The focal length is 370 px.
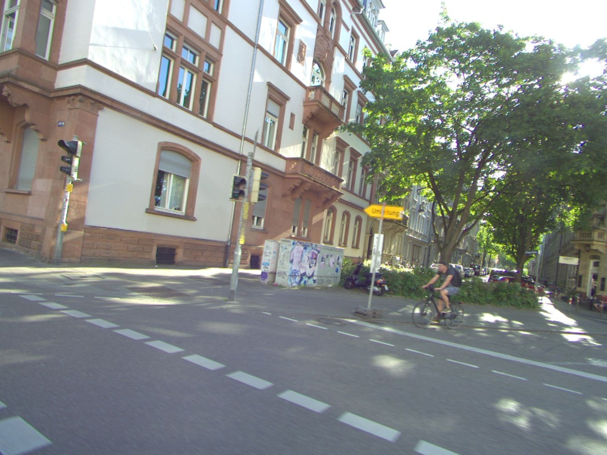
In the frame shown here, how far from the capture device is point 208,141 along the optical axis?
48.4ft

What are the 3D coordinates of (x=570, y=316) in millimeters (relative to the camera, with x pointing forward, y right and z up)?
(18918, 13273, -4290)

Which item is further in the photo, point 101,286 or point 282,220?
point 282,220

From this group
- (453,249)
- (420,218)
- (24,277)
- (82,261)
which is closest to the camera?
(24,277)

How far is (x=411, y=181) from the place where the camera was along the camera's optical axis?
26047 millimetres

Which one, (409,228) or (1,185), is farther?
(409,228)

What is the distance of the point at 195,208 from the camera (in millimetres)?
14732

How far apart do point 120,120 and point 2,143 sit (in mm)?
4888

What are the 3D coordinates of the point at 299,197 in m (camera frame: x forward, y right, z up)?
(20.75, -0.22, 1.60)

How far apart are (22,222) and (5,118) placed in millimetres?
3699

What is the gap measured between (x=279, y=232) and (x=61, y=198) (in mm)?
10905

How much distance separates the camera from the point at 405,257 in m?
42.0

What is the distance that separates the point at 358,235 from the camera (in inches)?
1173

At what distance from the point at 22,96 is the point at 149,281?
256 inches

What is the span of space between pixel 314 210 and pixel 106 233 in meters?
13.2

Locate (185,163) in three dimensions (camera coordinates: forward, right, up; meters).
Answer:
(14.39, -4.54, 2.35)

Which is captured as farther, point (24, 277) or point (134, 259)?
point (134, 259)

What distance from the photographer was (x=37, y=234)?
36.0 feet

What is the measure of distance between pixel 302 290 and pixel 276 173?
7518 mm

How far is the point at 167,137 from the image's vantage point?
13319 mm

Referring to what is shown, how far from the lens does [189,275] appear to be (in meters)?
12.3

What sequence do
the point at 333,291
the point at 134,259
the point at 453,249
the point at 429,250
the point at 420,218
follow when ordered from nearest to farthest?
the point at 134,259
the point at 333,291
the point at 453,249
the point at 420,218
the point at 429,250

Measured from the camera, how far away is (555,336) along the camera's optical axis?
12057 mm
